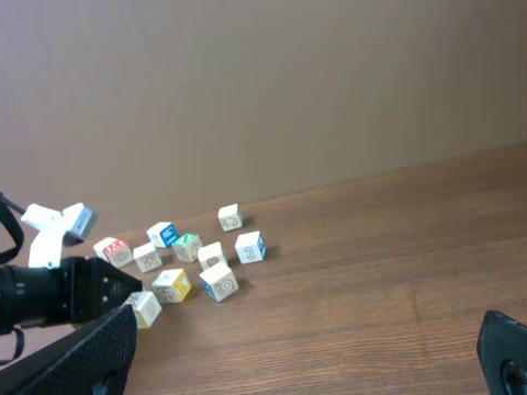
the pale cube at <143, 302> forward distance from tips along the approach axis - 238 mm.
tool tip to the ball cube at <250, 247> - 370 mm.
L/R of the pale cube at <143, 302> w.r.t. gripper - Left.
